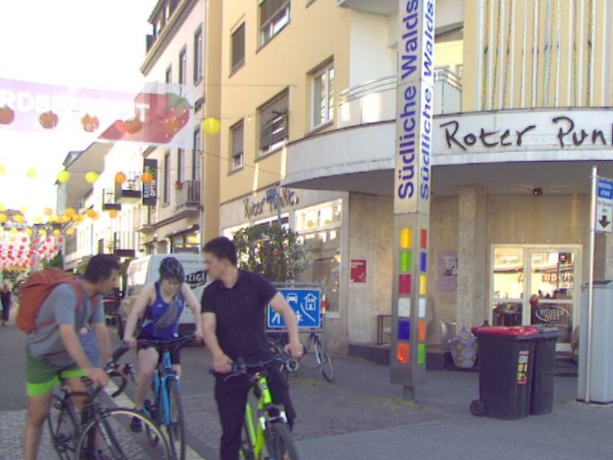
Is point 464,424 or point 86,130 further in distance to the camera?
point 86,130

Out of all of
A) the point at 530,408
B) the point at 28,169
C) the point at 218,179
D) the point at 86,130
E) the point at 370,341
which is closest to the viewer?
the point at 530,408

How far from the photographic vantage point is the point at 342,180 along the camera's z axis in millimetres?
16953

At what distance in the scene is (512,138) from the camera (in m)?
13.4

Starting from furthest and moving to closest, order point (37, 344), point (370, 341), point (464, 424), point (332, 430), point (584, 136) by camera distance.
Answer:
point (370, 341) → point (584, 136) → point (464, 424) → point (332, 430) → point (37, 344)

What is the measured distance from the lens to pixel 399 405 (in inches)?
391

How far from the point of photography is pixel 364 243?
57.8 feet

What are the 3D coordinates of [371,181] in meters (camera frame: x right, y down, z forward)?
(1.37, -0.95, 16.83)

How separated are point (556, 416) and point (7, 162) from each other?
2278cm

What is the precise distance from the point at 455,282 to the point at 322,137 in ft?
14.5

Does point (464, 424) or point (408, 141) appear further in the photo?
point (408, 141)

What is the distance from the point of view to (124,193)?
4416 cm

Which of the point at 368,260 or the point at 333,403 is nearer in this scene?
the point at 333,403

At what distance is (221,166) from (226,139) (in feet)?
3.39

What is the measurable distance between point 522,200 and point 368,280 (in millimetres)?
3634

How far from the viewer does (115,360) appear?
5.22 meters

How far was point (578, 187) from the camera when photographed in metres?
16.8

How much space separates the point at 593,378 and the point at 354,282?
717cm

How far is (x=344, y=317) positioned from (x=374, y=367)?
9.55 ft

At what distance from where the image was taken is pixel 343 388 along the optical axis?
11547mm

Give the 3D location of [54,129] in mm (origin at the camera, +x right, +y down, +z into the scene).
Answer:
(-5881, -2221, 19076)

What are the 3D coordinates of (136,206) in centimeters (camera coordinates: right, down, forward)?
(-866, -110, 4127)

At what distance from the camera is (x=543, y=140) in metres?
13.3
